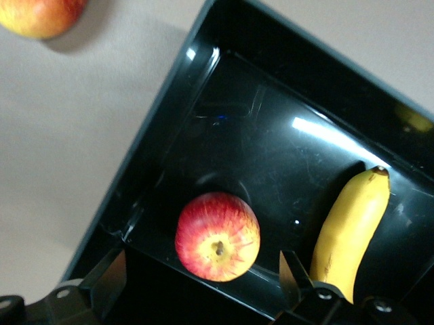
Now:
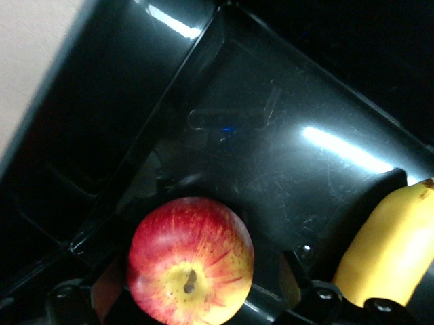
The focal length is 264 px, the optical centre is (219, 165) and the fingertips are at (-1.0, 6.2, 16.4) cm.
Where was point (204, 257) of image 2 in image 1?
[228, 230]
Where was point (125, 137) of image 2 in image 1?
[160, 153]
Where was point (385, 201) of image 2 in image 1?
[348, 184]
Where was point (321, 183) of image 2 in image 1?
[303, 175]
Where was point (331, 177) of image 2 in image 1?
[310, 170]
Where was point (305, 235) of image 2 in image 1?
[294, 213]
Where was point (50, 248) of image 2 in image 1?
[107, 240]
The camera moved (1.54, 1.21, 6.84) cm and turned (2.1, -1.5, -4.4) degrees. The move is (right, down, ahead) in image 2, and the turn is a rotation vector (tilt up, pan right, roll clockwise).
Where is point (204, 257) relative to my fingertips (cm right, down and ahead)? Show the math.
Same point in image 1: (228, 230)
Lens distortion: small
With the camera's turn undone = (228, 230) rotated by (-2.1, 1.5, 4.4) degrees = (230, 241)
Shift in x = 230 - 204 = 26 px
Pixels from centre = 230 - 219 = 11 px
Depth = (focal length × move right - pixels from centre × move ahead) / shift = (264 × 1.54 - 11 × 6.84) / 26 = (406.56 - 75.24) / 26 = 331.32 / 26 = 12.7 cm
Right of the camera = (x - centre x) × depth / focal length = (204 - 219) × 12.7 / 264 = -0.7 cm
Down from the camera = (y - centre y) × depth / focal length = (257 - 165) × 12.7 / 264 = 4.4 cm
Offset = (right, down, depth) - fingertips = (-0.7, 4.4, 12.7) - (-1.0, 6.2, 16.4) = (0.3, -1.8, -3.7) cm
Between the fingers? no
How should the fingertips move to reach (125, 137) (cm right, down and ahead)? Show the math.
Same point in image 1: (160, 153)
Lens distortion: small
With the camera's turn undone = (160, 153) rotated by (-2.1, 1.5, 4.4) degrees = (168, 159)
Shift in x = 168 - 125 = 43 px
Pixels from centre = 168 - 219 = -51 px
Depth = (focal length × move right - pixels from centre × move ahead) / shift = (264 × 1.54 - (-51) × 6.84) / 43 = (406.56 - (-348.84)) / 43 = 755.4 / 43 = 17.6 cm
Right of the camera = (x - centre x) × depth / focal length = (125 - 219) × 17.6 / 264 = -6.3 cm
Down from the camera = (y - centre y) × depth / focal length = (137 - 165) × 17.6 / 264 = -1.9 cm
Offset = (right, down, depth) - fingertips = (-6.3, -1.9, 17.6) - (-1.0, 6.2, 16.4) = (-5.3, -8.1, 1.2) cm
Between the fingers? no
